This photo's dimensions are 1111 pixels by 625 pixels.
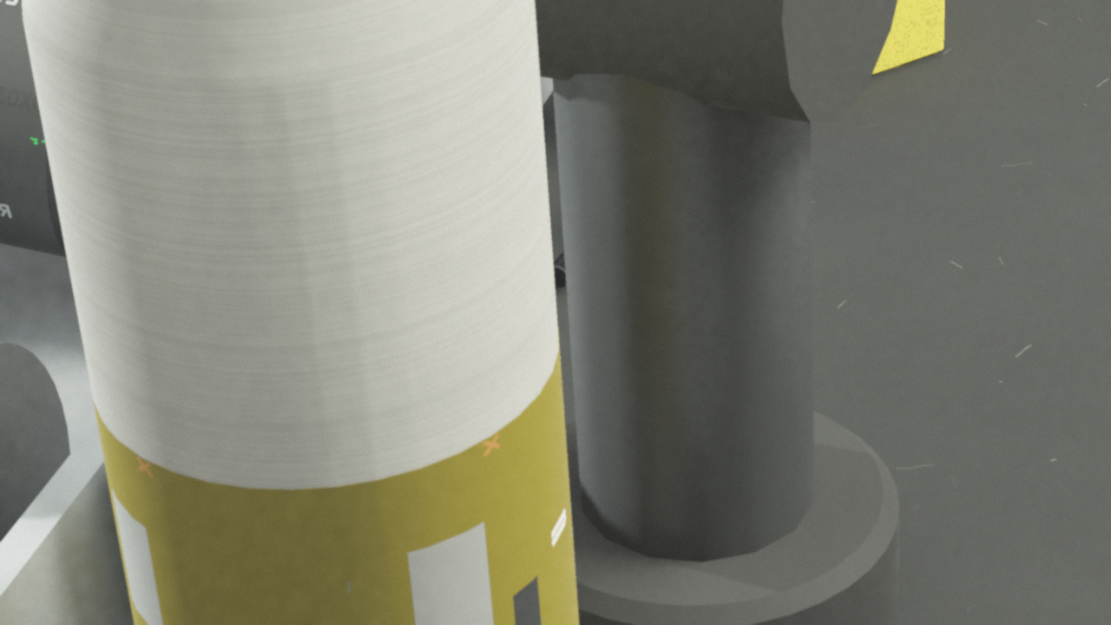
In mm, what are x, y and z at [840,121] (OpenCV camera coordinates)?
(98, -66, 886)

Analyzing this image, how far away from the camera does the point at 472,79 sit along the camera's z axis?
0.423 m

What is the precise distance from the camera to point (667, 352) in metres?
0.590

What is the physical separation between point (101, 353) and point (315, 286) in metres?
0.051

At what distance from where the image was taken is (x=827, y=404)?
0.737m

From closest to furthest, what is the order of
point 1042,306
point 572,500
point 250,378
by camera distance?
point 250,378 < point 572,500 < point 1042,306

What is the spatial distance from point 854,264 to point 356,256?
15.73 inches

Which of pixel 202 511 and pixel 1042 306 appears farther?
pixel 1042 306

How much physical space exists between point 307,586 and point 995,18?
55.6 cm

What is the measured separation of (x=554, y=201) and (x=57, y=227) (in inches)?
6.82

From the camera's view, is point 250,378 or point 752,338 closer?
point 250,378

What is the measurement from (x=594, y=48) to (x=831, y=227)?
11.36 inches

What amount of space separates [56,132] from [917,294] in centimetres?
40.3

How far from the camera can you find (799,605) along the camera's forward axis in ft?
1.994

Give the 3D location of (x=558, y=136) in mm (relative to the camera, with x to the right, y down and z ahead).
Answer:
(1, -40, 584)

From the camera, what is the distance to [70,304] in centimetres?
80.6

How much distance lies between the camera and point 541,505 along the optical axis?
1.568 feet

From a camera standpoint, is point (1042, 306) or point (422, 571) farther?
point (1042, 306)

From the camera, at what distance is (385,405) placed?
17.34 inches

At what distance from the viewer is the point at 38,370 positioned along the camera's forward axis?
0.649 m

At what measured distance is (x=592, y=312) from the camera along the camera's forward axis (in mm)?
595

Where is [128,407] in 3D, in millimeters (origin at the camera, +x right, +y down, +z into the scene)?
(-76, 17, 454)

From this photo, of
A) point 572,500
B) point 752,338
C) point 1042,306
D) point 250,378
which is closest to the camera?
point 250,378
